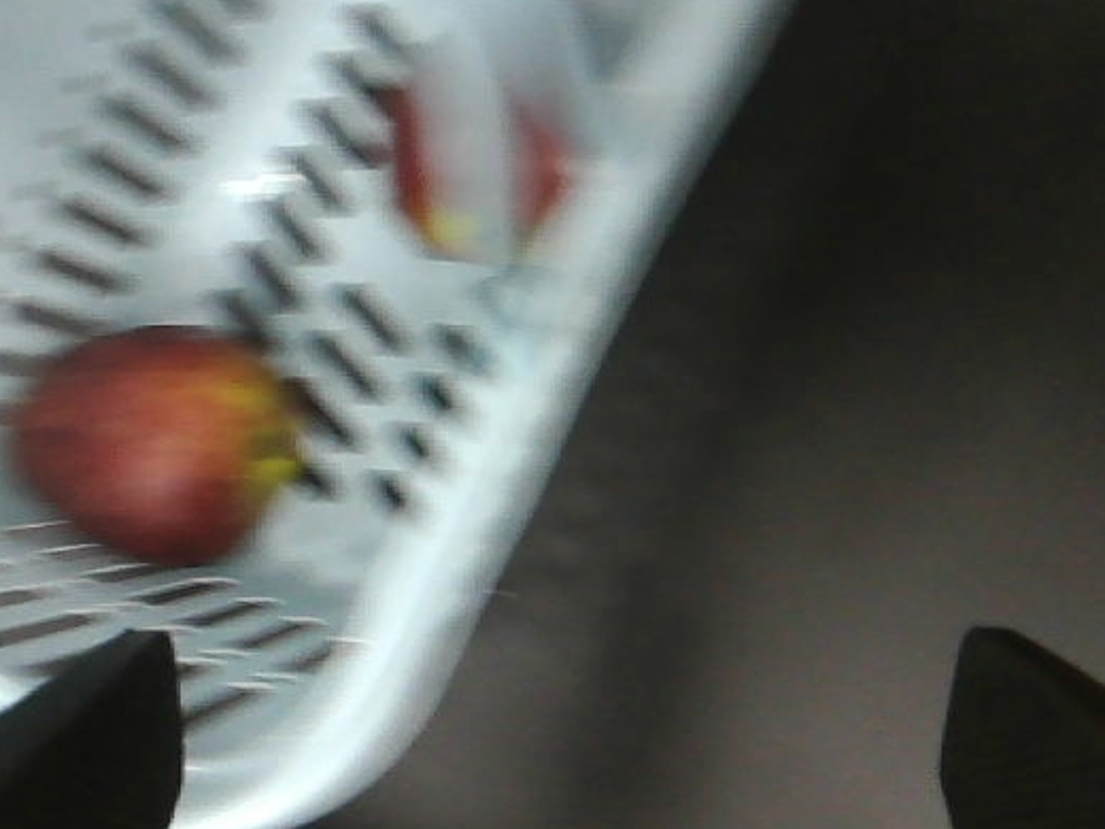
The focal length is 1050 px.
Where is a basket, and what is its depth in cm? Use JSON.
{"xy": [126, 147], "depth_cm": 29.9}
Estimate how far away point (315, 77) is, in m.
0.353
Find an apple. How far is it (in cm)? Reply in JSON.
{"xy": [158, 430], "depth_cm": 29.9}
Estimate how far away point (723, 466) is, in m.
0.346
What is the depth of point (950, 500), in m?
0.335
